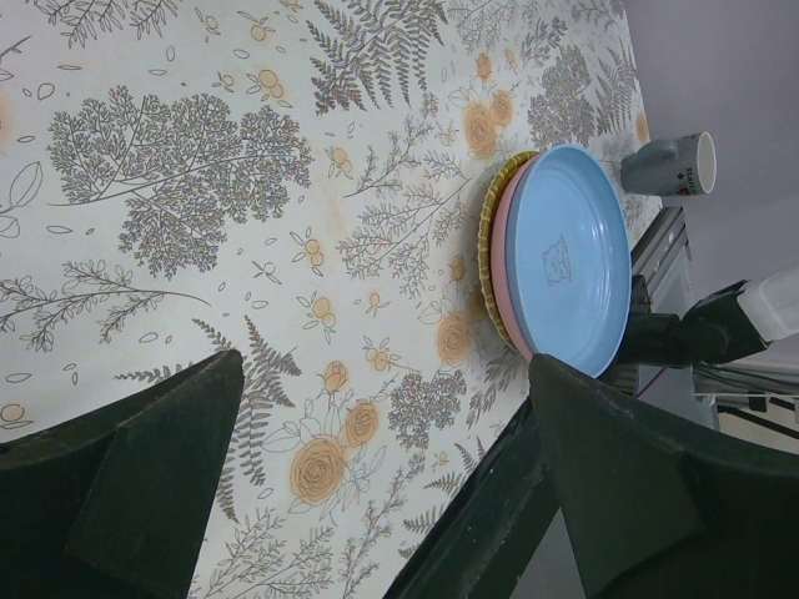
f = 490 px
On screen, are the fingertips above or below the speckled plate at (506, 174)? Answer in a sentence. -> In the photo, the fingertips are below the speckled plate at (506, 174).
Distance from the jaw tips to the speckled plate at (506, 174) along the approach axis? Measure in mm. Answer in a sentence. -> The approach-axis offset between the TCP and the speckled plate at (506, 174) is 243 mm.
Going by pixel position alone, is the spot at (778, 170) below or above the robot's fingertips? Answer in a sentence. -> In the camera image, the spot at (778, 170) is above the robot's fingertips.
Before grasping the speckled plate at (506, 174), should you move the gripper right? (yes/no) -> yes
